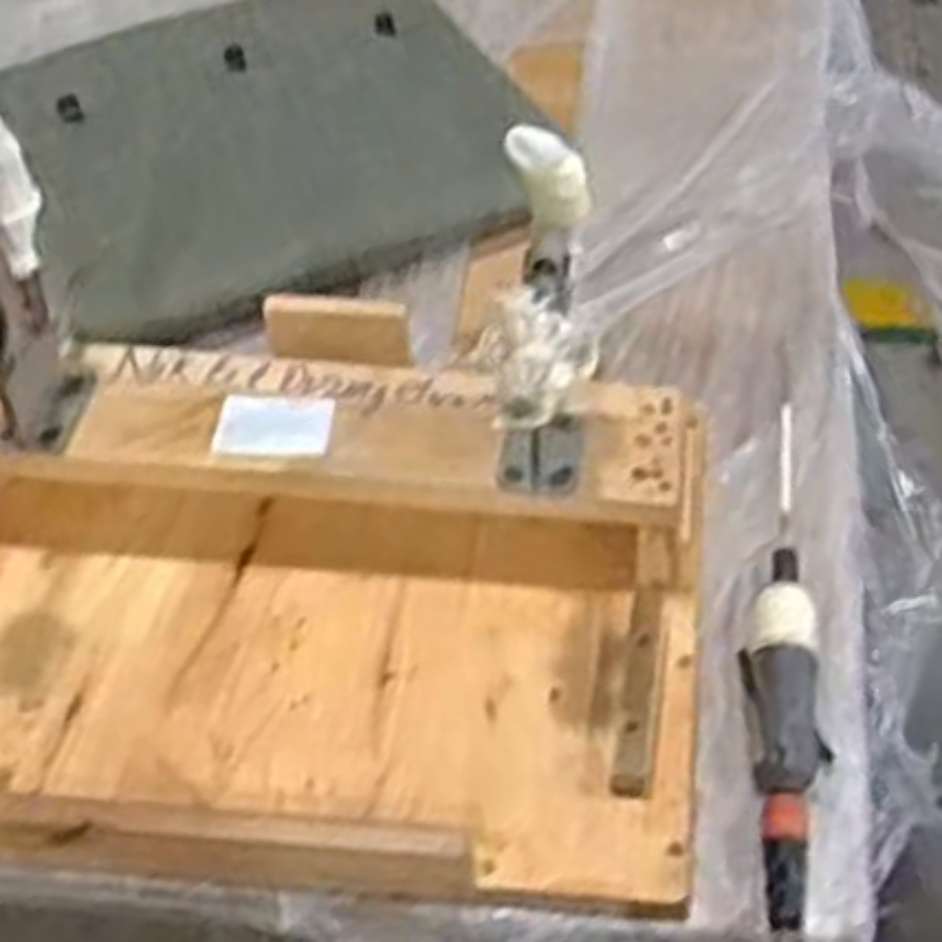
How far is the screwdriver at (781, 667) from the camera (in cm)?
91.8
